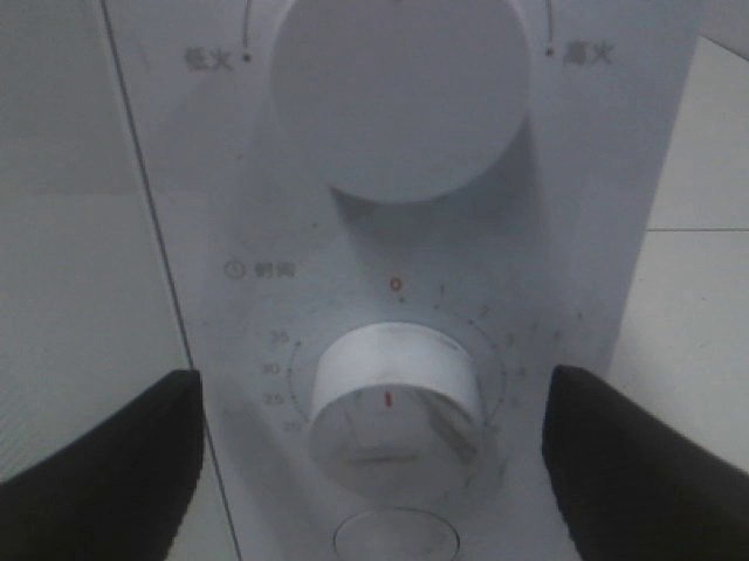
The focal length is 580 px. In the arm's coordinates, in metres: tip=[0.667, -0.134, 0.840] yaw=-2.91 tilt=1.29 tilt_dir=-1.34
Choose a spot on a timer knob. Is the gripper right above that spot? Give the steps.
Timer knob: pixel (392, 409)
Spot straight below the gripper: (374, 408)
Gap right in the image ≈ 0.003 m
Gap up in the image ≈ -0.004 m
Image right, in the arm's axes = (cos(yaw), sin(yaw)) = (cos(-2.91), sin(-2.91)) = (-0.973, -0.230)
Image up, in the arm's axes = (-sin(yaw), cos(yaw)) = (0.230, -0.973)
Move = gap right × image right + gap up × image up = 0.003 × (-0.973, -0.230) + (-0.004) × (0.230, -0.973) = (-0.004, 0.003) m
Goal = tip + move = (0.667, -0.134) + (-0.004, 0.003) = (0.663, -0.131) m
Length of the move = √((-0.004)² + 0.003²) = 0.005 m
Lined up (within 0.02 m)? 0.005 < 0.02, so yes
